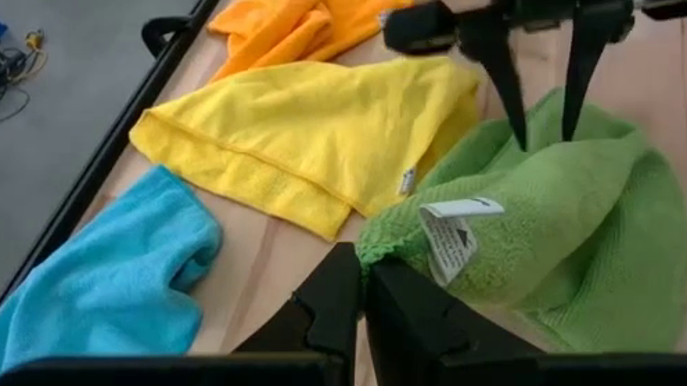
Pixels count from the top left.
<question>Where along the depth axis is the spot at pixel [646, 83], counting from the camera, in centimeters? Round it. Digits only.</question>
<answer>37</answer>
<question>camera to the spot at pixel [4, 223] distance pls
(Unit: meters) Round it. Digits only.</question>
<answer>1.93</answer>
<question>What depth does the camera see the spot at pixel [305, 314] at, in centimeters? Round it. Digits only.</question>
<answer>7</answer>
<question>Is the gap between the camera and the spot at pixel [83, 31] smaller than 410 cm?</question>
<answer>yes</answer>
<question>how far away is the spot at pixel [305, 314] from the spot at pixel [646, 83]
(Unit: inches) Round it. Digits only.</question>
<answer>16</answer>
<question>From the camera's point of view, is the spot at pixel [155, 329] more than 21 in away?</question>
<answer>no</answer>
